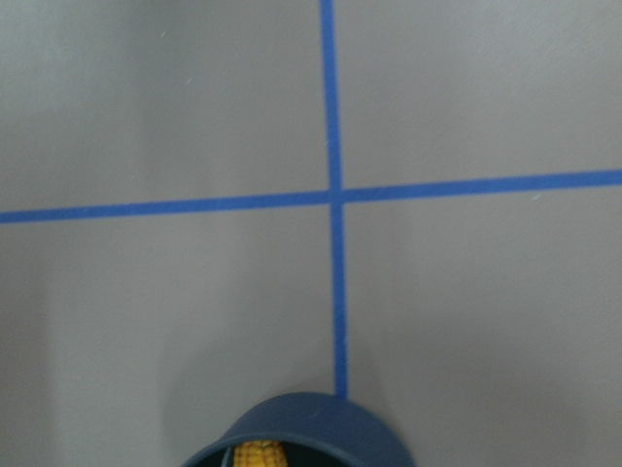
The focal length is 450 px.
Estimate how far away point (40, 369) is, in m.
0.387
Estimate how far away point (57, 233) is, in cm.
38.4
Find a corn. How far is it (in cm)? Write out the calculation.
Pixel: (254, 452)
Endpoints: (234, 453), (284, 453)
Size in pixels = 284 − 234 = 50 px
Actual size ≈ 3.5 cm
Distance from the camera = focal length × actual size ÷ size in pixels = 450 × 3.5 ÷ 50 = 31.5 cm
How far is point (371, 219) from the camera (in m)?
0.329
